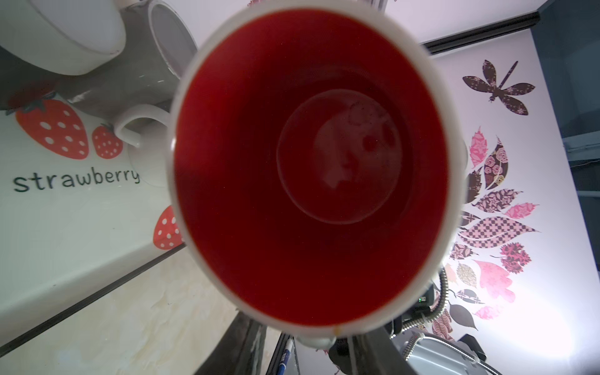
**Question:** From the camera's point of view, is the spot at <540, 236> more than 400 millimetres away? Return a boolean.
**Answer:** True

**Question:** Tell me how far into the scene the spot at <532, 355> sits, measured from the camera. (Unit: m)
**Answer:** ~0.624 metres.

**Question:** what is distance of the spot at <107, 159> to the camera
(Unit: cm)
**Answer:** ~23.3 centimetres.

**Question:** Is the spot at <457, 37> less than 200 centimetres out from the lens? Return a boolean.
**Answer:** True

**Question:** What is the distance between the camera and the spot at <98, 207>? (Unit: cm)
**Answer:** ~21.5 centimetres.

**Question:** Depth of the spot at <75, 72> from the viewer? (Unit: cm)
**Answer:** ~14.8 centimetres.

